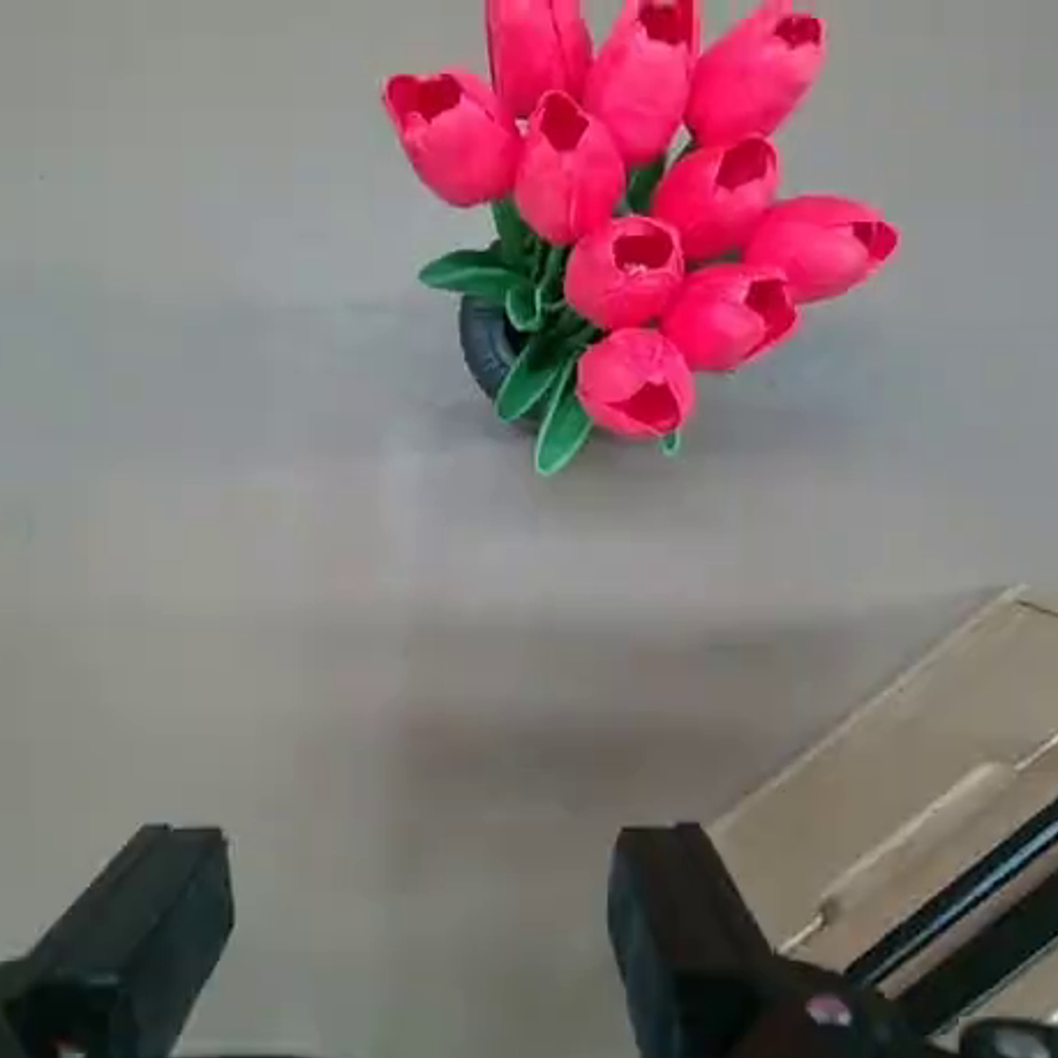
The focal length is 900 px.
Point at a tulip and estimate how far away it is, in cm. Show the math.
Location: (460, 139)
Endpoints: (429, 77), (490, 199)
Size in pixels = √((490 - 429)² + (199 - 77)²) = 136 px
Physical size ≈ 3.8 cm
Depth = focal length · physical size / size in pixels = 900 · 3.8 / 136 = 25.1 cm
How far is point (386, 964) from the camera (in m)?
0.648
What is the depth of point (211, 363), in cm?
60.0
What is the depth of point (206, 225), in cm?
58.8
